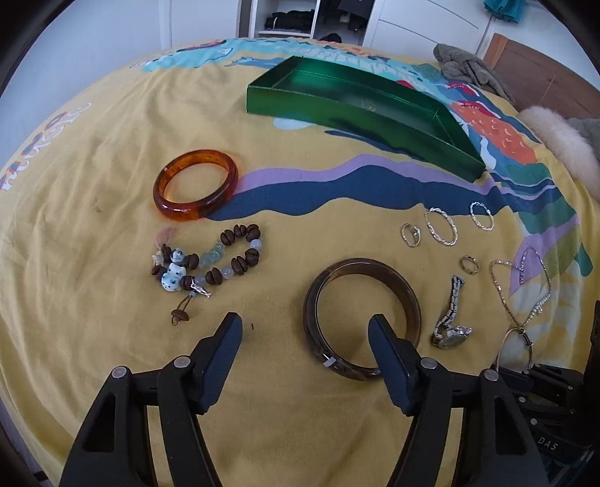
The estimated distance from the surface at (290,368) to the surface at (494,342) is 0.166 m.
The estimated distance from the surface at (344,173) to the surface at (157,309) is 0.174 m.
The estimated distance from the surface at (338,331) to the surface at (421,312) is 0.061 m.
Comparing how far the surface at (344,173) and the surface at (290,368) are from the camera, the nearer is the surface at (290,368).
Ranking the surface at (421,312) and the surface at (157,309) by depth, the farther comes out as the surface at (421,312).
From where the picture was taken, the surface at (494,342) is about 0.133 m away.
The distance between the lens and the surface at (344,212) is 0.168 m.
